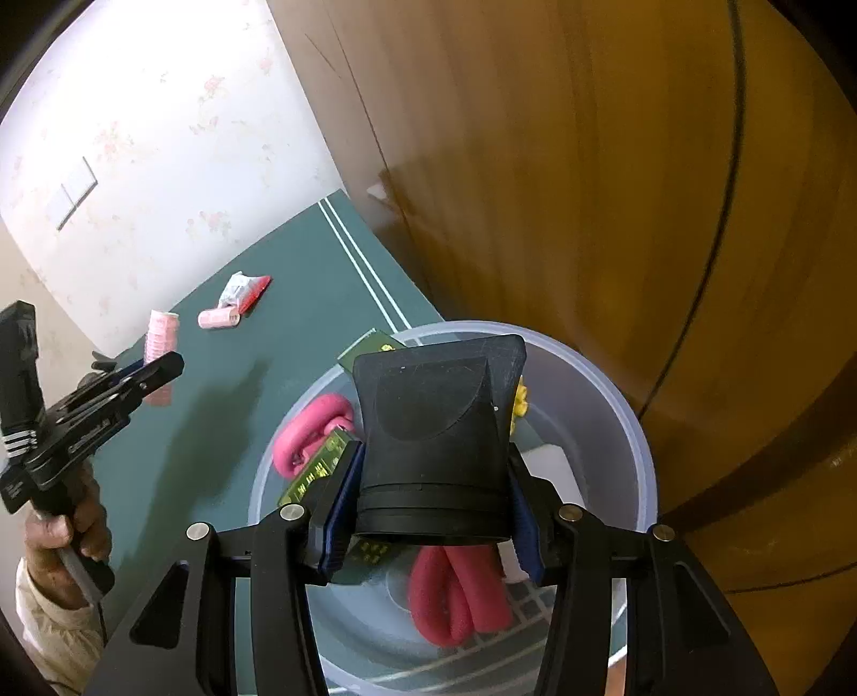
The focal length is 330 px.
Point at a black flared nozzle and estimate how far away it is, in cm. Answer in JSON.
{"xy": [437, 429], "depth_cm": 9.2}
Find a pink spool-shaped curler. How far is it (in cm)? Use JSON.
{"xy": [306, 429], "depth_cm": 19.1}
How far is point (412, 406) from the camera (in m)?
0.10
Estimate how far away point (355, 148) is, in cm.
38.8
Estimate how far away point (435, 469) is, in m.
0.09
